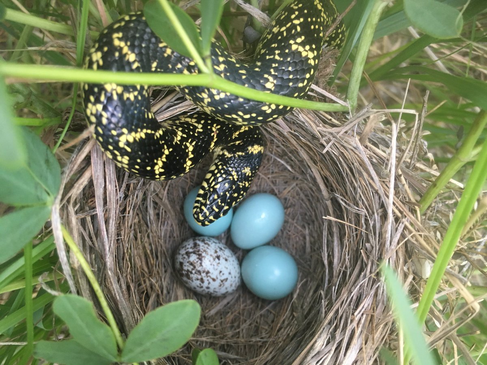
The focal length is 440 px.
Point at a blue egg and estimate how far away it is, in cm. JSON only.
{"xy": [257, 221], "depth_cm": 13.3}
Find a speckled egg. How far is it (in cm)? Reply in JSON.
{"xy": [207, 266], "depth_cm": 12.8}
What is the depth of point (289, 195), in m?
0.14
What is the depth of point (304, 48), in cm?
10.0
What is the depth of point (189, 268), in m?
0.13
